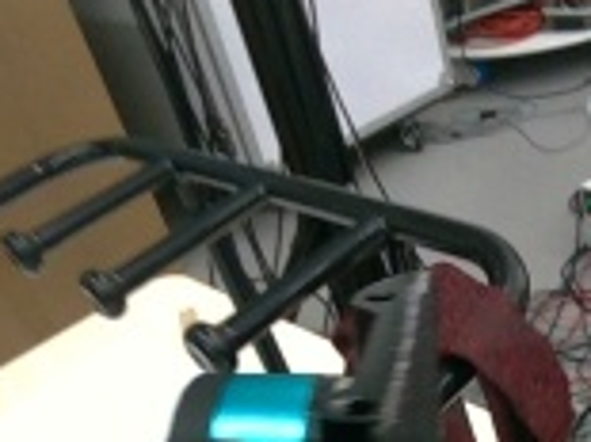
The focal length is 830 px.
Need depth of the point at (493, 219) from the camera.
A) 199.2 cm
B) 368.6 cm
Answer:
A
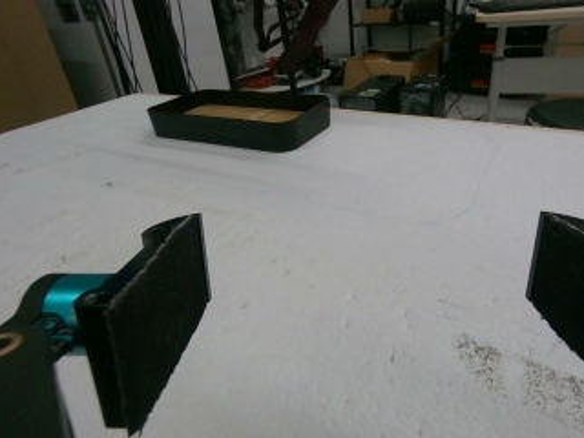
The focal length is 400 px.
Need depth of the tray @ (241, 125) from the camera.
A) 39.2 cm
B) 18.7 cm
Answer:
A
